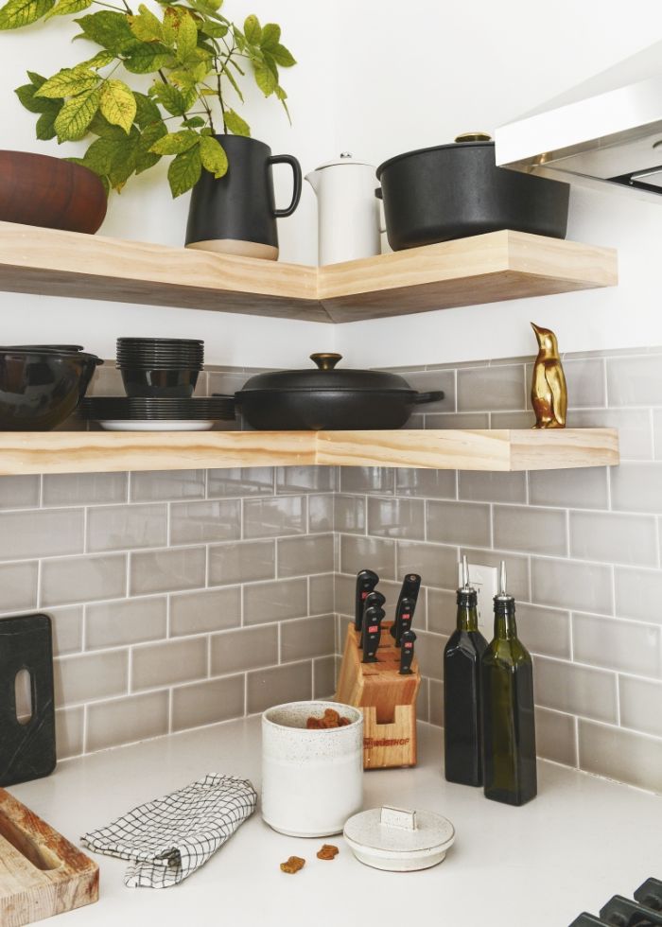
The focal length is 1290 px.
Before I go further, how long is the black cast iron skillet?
About 0.3 m
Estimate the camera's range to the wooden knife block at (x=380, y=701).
About 2.0 m
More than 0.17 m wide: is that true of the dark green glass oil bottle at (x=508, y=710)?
No
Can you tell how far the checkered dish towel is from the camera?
About 1.7 m
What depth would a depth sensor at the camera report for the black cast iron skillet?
About 2.0 m
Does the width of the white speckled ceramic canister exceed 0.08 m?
Yes
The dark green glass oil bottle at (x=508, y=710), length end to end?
About 0.3 m
